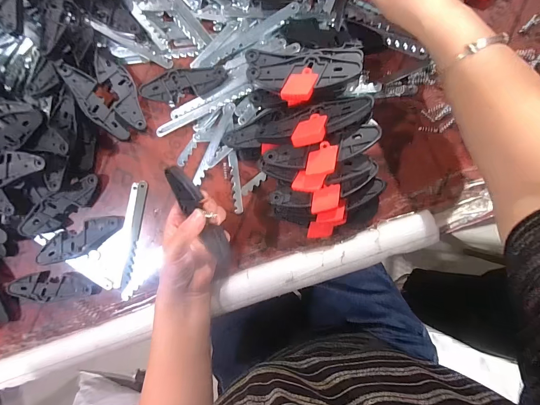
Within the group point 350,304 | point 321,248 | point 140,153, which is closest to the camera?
point 321,248

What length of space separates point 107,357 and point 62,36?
4.073ft

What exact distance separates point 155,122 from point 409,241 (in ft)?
1.230

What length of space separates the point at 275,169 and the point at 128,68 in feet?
0.864

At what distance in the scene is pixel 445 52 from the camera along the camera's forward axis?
27.9 centimetres

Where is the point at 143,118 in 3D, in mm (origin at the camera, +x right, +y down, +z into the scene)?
(-176, -117, 399)

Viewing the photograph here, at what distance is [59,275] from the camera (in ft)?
1.307

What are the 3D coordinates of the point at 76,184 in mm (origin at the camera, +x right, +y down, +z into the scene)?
(-270, -25, 397)

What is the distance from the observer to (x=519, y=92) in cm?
24.7

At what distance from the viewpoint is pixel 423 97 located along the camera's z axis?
36.6 cm

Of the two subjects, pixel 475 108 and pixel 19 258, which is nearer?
pixel 475 108

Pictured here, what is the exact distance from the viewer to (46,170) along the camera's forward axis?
14.38 inches

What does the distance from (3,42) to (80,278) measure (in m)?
0.355

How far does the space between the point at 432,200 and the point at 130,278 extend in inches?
16.25

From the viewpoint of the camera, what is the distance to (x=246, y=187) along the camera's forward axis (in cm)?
38.6

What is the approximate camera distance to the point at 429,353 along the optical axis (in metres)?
0.477

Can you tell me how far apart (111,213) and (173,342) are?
19.5cm

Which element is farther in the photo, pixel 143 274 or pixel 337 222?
pixel 143 274

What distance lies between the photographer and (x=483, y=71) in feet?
0.854

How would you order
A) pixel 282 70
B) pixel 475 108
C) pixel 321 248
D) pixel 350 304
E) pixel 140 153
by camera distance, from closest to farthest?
pixel 475 108 → pixel 282 70 → pixel 321 248 → pixel 140 153 → pixel 350 304

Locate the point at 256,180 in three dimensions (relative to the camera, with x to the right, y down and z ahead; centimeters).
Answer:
(-1.8, -2.9, 38.5)

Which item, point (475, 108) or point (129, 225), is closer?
point (475, 108)

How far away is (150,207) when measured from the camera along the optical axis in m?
0.400
